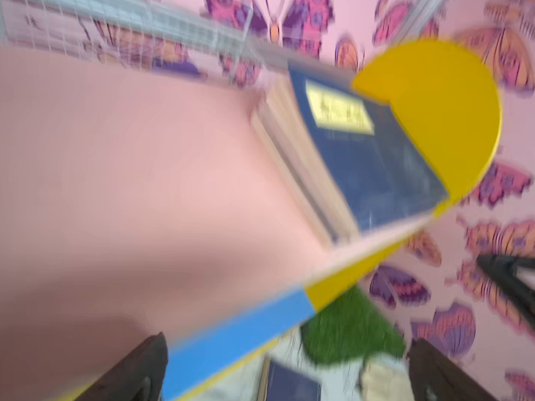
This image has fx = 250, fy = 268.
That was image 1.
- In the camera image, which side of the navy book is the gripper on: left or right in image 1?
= left
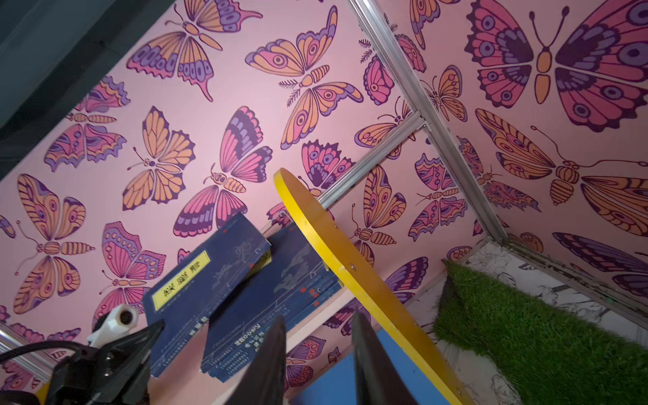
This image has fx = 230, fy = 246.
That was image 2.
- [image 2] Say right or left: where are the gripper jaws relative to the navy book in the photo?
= right
